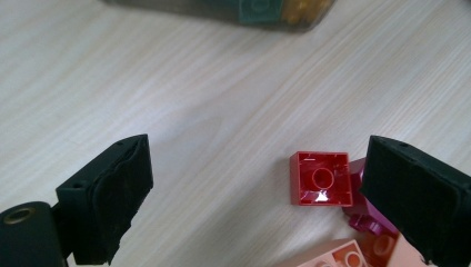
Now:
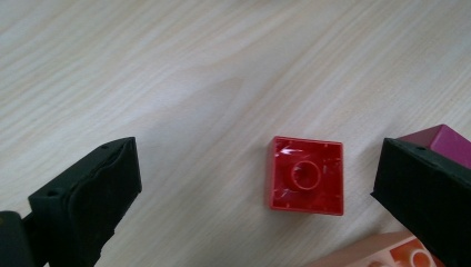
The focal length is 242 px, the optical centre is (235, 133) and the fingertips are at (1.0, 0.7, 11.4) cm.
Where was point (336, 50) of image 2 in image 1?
[298, 91]
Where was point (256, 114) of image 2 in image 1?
[234, 146]
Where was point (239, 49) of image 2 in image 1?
[220, 92]
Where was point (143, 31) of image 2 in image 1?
[144, 79]
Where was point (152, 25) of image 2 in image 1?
[151, 73]
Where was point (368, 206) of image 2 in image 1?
[323, 218]
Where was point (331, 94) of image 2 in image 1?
[294, 128]
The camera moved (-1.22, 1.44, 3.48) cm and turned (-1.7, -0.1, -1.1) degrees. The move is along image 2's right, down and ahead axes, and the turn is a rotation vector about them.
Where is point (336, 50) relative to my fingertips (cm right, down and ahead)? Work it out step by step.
Same point in image 1: (298, 91)
Lens distortion: small
With the camera's turn undone = (298, 91) rotated by (1.7, 0.1, 1.1) degrees = (300, 85)
Disparity in x = 300 - 336 = -36 px
Pixels from centre = 300 - 235 = 65 px
Depth = (focal length * move right - pixels from centre * move ahead) / disparity = (242 * (-1.22) - 65 * 3.48) / (-36) = (-295.24 - 226.2) / (-36) = -521.44 / (-36) = 14.5 cm
Right of the camera = (x - centre x) * depth / focal length = (336 - 235) * 14.5 / 242 = 6.1 cm
Down from the camera = (y - centre y) * depth / focal length = (50 - 133) * 14.5 / 242 = -5.0 cm
From the fingertips = (right, down, depth) - fingertips = (6.1, -5.0, 14.5) - (1.0, 0.7, 11.4) = (5.1, -5.7, 3.1) cm
Would closing now pinch that exact spot? no
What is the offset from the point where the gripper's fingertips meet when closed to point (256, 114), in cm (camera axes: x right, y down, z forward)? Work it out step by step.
Same point in image 1: (234, 146)
Lens distortion: small
With the camera's turn undone = (234, 146) rotated by (1.7, 0.1, 1.1) degrees = (234, 139)
Disparity in y = 139 - 114 = 25 px
Pixels from centre = 139 - 133 = 6 px
Depth = (focal length * move down - pixels from centre * move ahead) / disparity = (242 * 1.44 - 6 * 3.48) / 25 = (348.48 - 20.88) / 25 = 327.6 / 25 = 13.1 cm
Right of the camera = (x - centre x) * depth / focal length = (256 - 235) * 13.1 / 242 = 1.1 cm
Down from the camera = (y - centre y) * depth / focal length = (114 - 133) * 13.1 / 242 = -1.0 cm
From the fingertips = (right, down, depth) - fingertips = (1.1, -1.0, 13.1) - (1.0, 0.7, 11.4) = (0.1, -1.7, 1.7) cm
Would closing now pinch that exact spot? no
